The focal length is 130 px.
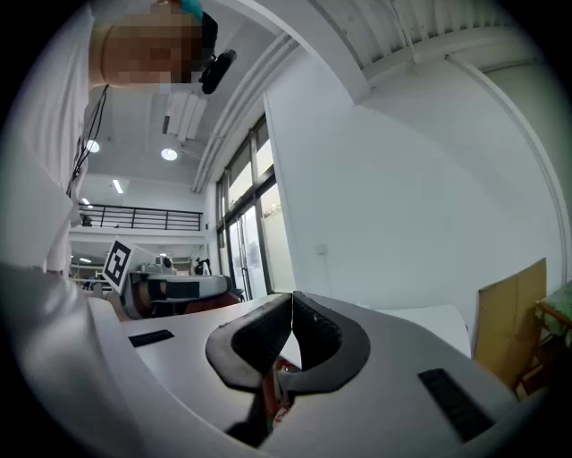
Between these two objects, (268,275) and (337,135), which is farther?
(268,275)

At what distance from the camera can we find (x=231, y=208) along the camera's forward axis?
10.478 ft

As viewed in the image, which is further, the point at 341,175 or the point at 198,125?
the point at 198,125

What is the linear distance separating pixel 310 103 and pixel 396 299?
2.08 metres

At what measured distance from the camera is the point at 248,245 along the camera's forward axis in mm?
2681

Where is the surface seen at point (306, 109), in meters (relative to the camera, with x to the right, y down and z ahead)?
(0.185, -1.417, 1.315)

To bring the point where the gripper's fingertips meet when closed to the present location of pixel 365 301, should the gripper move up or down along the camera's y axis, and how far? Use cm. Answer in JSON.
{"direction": "down", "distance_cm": 47.6}

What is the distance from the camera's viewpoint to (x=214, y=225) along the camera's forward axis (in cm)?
423.0

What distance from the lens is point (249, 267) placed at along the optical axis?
258.8cm

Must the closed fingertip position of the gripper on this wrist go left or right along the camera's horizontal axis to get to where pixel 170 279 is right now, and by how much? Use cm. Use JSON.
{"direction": "left", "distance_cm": 13.3}

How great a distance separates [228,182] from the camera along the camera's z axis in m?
3.90

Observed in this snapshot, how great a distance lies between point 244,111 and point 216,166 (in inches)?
83.40

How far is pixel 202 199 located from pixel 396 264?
6199mm

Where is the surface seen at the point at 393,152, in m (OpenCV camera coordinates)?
(0.709, -0.517, 0.726)

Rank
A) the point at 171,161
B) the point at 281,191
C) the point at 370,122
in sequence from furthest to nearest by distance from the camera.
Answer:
the point at 171,161 > the point at 281,191 > the point at 370,122

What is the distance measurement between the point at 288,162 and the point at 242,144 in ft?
9.73

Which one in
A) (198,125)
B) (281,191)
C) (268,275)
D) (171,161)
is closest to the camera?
(281,191)

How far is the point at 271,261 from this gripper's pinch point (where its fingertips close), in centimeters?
215.3

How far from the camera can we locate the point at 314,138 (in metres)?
1.23

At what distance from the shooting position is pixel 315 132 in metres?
1.22

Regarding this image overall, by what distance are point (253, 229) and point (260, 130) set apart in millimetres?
2491

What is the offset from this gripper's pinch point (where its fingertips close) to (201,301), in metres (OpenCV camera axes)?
(-0.101, 0.037, 0.028)

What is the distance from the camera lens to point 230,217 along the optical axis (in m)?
3.36

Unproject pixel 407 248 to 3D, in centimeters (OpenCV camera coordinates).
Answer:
(71.6, 12.6, 66.9)

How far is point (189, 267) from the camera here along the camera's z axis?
4057 millimetres

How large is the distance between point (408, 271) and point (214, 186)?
18.811ft

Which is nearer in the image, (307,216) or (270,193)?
(307,216)
